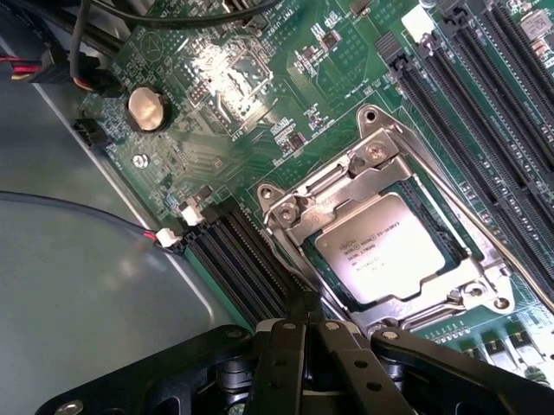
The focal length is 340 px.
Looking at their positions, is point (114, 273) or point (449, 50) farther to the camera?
point (114, 273)

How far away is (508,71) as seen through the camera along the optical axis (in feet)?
0.377

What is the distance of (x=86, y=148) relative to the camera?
0.178 meters

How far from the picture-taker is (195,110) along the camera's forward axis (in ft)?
0.523

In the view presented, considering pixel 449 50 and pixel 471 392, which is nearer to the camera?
pixel 471 392

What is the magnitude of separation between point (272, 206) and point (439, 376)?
0.094 metres

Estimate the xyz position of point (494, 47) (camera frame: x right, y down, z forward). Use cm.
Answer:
(7.4, -5.5, 11.3)

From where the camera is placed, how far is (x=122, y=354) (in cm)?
13.7

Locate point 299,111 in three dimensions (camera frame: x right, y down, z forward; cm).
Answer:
(1.0, -4.2, 14.4)

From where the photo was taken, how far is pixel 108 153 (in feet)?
0.602

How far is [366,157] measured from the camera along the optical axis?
0.135 meters

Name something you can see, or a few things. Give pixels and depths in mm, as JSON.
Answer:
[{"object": "cpu", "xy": [381, 244], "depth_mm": 142}, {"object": "motherboard", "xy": [260, 96], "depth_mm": 147}]

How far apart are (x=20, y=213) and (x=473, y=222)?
6.87 inches

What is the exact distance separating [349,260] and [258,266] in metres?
0.047

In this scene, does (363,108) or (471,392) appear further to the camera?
(363,108)

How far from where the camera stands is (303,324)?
114mm

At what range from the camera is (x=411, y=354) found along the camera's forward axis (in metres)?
0.094

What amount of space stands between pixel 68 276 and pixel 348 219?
0.384ft
